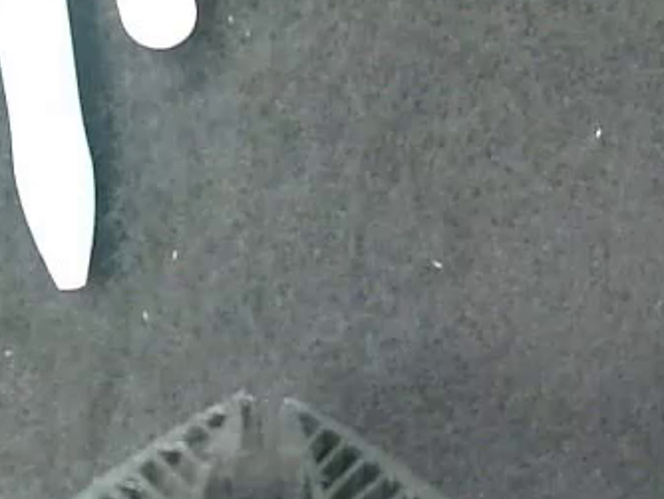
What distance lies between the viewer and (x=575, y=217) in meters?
0.138

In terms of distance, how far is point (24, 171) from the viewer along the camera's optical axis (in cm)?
13.7

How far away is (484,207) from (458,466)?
1.55 inches

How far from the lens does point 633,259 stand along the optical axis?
5.37 inches

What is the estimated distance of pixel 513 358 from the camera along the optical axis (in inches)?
5.35

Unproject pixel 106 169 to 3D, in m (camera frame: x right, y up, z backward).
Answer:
(-0.035, 0.012, -0.142)

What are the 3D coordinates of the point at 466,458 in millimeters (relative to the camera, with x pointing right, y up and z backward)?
(20, -31, -135)

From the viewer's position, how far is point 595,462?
13.4cm

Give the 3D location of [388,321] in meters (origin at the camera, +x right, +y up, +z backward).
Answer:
(0.009, -0.011, -0.137)

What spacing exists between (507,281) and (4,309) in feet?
0.255

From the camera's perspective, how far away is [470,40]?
0.141 meters

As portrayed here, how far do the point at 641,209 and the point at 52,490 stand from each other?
99mm

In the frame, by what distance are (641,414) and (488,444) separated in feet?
0.076

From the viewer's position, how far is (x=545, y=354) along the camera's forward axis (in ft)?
0.444

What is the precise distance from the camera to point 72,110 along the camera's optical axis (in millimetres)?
139

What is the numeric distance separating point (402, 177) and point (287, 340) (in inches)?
1.21

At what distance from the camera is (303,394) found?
5.38 inches
